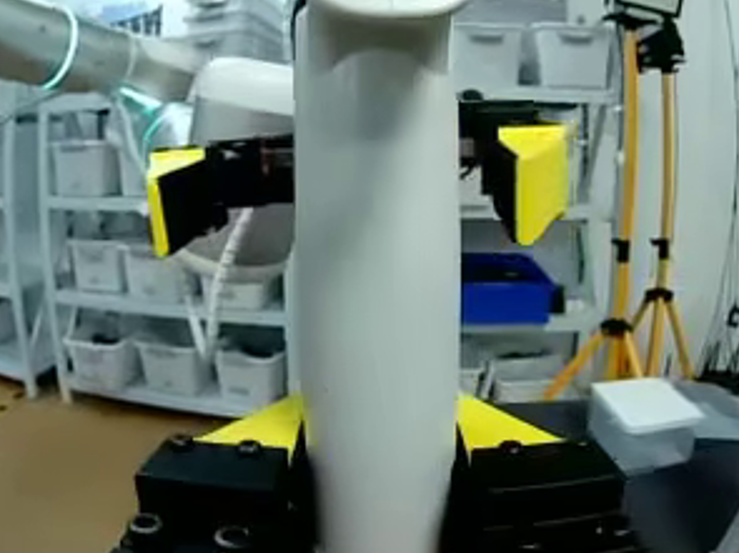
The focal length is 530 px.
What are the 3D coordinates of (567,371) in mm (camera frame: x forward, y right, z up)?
(1809, 710, -360)

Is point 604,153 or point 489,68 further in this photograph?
point 604,153

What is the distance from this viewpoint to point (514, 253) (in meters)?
2.36

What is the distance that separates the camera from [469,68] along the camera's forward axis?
1753 mm

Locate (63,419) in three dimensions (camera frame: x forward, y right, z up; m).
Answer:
(2.024, -1.353, -0.679)

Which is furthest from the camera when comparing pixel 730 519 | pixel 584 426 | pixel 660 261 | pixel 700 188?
pixel 700 188

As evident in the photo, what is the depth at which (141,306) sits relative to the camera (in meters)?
2.01

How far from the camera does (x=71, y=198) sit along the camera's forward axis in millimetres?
1976

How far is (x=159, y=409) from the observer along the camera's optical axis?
2229 mm

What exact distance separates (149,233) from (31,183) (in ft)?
2.35

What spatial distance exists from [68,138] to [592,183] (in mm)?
2558

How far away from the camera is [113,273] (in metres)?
2.09

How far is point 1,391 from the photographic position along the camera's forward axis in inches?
84.40

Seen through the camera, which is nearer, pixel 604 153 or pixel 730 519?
pixel 730 519

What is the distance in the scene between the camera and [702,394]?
636mm

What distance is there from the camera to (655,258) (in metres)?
2.21

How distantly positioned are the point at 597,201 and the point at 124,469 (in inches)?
86.74

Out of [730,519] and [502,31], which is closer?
[730,519]

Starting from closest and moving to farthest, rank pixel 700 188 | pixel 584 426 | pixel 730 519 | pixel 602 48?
pixel 730 519, pixel 584 426, pixel 602 48, pixel 700 188

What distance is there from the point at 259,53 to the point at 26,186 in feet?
4.66

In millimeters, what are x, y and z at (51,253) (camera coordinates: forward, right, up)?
(2070, -1427, 57)

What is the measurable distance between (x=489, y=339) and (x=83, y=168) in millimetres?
1893

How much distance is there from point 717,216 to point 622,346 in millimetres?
1077
